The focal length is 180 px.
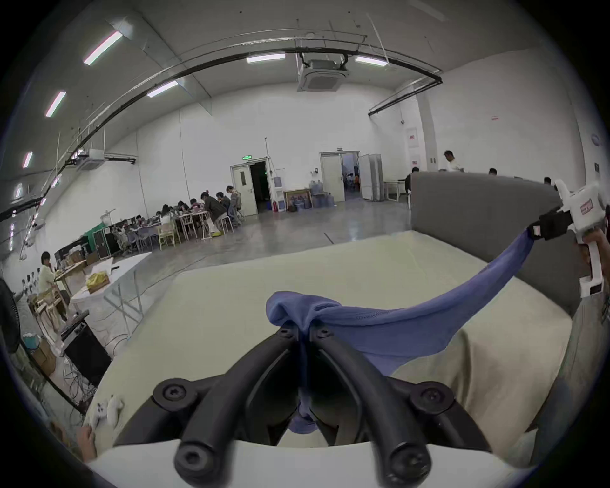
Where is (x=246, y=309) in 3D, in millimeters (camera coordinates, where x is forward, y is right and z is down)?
(735, -256, 283)

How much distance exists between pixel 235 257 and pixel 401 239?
8.115ft

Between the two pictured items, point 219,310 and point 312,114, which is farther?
point 312,114

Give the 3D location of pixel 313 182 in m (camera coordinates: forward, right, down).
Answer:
(6.789, 0.328, -2.457)

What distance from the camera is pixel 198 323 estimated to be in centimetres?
65.4

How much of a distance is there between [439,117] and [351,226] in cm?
704.2

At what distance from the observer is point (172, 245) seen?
4.41 metres

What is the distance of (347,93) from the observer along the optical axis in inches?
231.74

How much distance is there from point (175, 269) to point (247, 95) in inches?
274.09

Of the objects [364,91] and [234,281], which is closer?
[234,281]

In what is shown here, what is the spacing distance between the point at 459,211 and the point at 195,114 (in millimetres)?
8578

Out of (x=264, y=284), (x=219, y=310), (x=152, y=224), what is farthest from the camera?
(x=152, y=224)

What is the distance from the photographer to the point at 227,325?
64.3 cm

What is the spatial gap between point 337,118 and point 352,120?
0.66 meters

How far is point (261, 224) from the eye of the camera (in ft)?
17.00

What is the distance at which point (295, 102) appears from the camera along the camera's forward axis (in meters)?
5.78

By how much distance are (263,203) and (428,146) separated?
7.64 meters

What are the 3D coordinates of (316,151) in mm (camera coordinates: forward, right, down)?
(6628, 464, -3776)

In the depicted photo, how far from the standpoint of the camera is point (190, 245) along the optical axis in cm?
407.7

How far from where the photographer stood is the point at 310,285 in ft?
2.83

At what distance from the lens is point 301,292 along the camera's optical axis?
813mm

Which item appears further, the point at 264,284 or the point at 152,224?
the point at 152,224

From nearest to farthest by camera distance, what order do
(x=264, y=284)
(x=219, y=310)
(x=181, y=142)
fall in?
(x=219, y=310) < (x=264, y=284) < (x=181, y=142)
